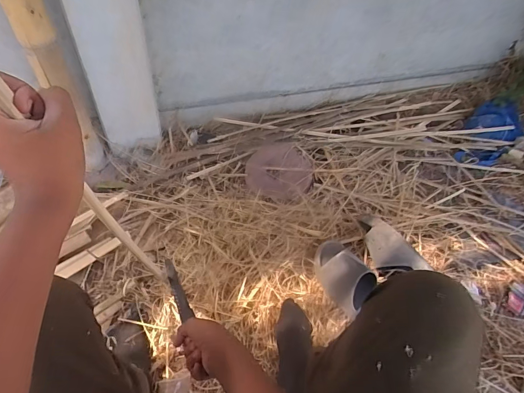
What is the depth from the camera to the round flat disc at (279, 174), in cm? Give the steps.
Edge pixels: (245, 171), (313, 171)
Real size across the line of sight ~ 21.7 cm
Size in pixels = 313 - 245 = 68 px
Focal length ~ 340 px
Depth = focal length * real size / size in pixels = 340 * 21.7 / 68 = 108.5 cm
